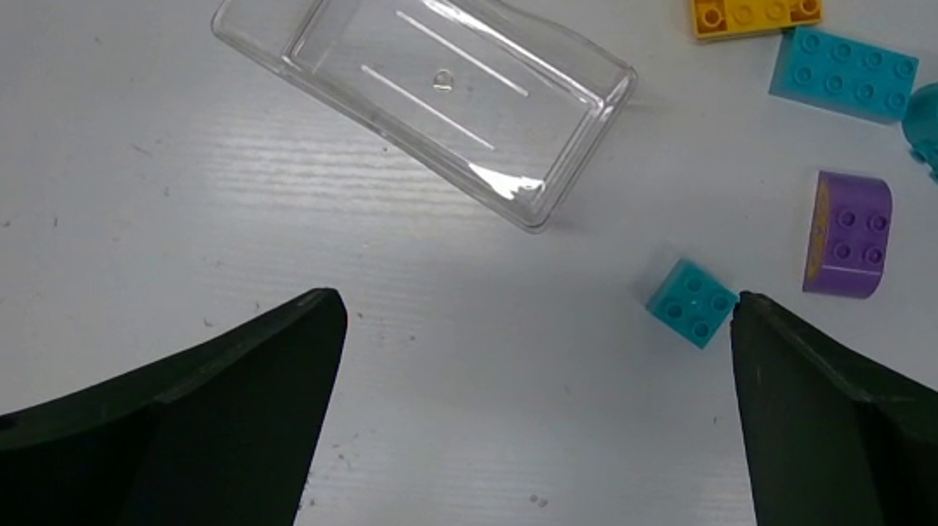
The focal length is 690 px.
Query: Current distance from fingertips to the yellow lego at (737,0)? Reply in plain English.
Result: The yellow lego at (737,0) lies roughly 23.7 centimeters from the fingertips.
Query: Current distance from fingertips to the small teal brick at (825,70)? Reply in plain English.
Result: The small teal brick at (825,70) lies roughly 24.4 centimeters from the fingertips.
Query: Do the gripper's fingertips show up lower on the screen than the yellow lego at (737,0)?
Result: Yes.
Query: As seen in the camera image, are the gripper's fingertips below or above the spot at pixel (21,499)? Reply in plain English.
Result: In the camera image, the gripper's fingertips are above the spot at pixel (21,499).
